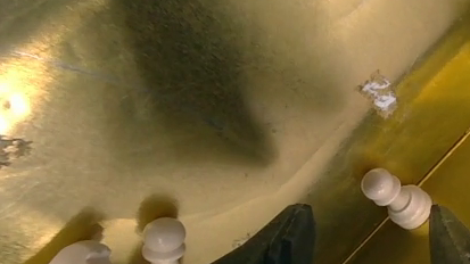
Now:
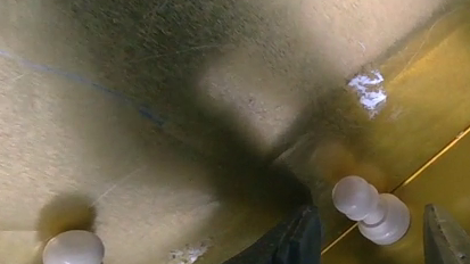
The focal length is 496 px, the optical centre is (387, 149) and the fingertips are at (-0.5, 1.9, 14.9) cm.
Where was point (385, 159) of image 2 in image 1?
[405, 153]
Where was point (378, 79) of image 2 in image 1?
[386, 83]
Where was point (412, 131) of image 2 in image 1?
[424, 128]
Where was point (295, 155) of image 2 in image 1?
[327, 152]
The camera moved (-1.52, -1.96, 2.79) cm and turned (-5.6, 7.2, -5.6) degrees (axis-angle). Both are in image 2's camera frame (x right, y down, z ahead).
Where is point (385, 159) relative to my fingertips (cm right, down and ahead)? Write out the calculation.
In image 1: (405, 153)
Lens distortion: small
Without the rotation = (405, 153) rotated by (5.6, -7.2, 5.6) degrees = (344, 103)
Disparity in y = 103 - 159 = -56 px
Pixels from centre = 103 - 149 = -46 px
Depth = (focal length * move down - pixels from centre * move ahead) / disparity = (496 * (-1.96) - (-46) * 2.79) / (-56) = (-972.16 - (-128.34)) / (-56) = -843.82 / (-56) = 15.1 cm
Right of the camera = (x - centre x) * depth / focal length = (385 - 387) * 15.1 / 496 = -0.1 cm
Down from the camera = (y - centre y) * depth / focal length = (159 - 149) * 15.1 / 496 = 0.3 cm
Offset = (right, down, depth) - fingertips = (-0.1, 0.3, 15.1) - (-0.5, 1.9, 14.9) = (0.4, -1.6, 0.2) cm
If I closed now, would that point be between the fingertips? maybe
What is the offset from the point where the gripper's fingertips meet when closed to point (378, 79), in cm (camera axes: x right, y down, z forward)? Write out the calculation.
In image 1: (386, 83)
Lens distortion: small
Without the rotation = (386, 83) rotated by (5.6, -7.2, 5.6) degrees = (332, 29)
Disparity in y = 29 - 79 = -50 px
Pixels from centre = 29 - 149 = -120 px
Depth = (focal length * move down - pixels from centre * move ahead) / disparity = (496 * (-1.96) - (-120) * 2.79) / (-50) = (-972.16 - (-334.8)) / (-50) = -637.36 / (-50) = 12.7 cm
Right of the camera = (x - centre x) * depth / focal length = (378 - 387) * 12.7 / 496 = -0.2 cm
Down from the camera = (y - centre y) * depth / focal length = (79 - 149) * 12.7 / 496 = -1.8 cm
Offset = (right, down, depth) - fingertips = (-0.2, -1.8, 12.7) - (-0.5, 1.9, 14.9) = (0.3, -3.7, -2.2) cm
If I closed now, would that point be between the fingertips? no
